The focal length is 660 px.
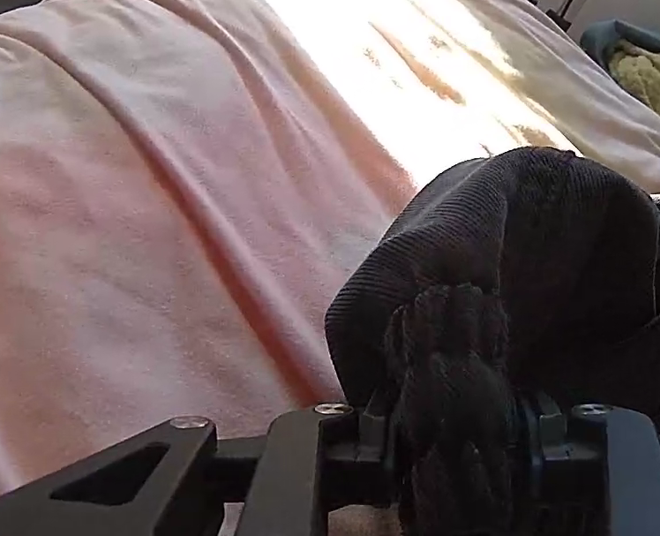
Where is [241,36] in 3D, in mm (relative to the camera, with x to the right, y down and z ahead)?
(-54, -129, 361)

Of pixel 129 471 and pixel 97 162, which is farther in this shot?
pixel 97 162

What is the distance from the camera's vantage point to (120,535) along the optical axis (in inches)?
2.76

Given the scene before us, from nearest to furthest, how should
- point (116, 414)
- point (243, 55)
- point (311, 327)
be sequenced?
point (116, 414), point (311, 327), point (243, 55)

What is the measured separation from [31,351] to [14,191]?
0.064m

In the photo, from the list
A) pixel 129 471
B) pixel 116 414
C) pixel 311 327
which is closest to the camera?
pixel 129 471

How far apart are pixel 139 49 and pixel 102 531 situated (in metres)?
0.275

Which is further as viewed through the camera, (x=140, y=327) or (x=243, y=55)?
(x=243, y=55)

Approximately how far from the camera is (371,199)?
0.319 metres

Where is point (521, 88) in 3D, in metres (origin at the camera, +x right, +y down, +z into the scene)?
(0.150, -0.143, 0.499)

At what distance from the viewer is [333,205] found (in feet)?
0.982

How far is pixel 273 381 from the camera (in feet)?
0.728

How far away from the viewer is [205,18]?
349mm

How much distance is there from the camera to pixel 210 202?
0.251 m

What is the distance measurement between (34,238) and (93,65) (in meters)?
0.105

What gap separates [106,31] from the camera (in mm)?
305

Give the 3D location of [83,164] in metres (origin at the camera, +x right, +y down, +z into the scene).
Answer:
(-0.095, -0.037, 0.240)

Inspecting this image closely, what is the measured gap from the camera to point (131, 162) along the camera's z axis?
251 mm

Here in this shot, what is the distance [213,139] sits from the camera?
280mm

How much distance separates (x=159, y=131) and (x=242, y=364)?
105 mm

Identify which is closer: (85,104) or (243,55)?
(85,104)

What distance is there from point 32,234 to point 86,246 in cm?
2.0

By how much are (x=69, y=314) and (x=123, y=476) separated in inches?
4.95
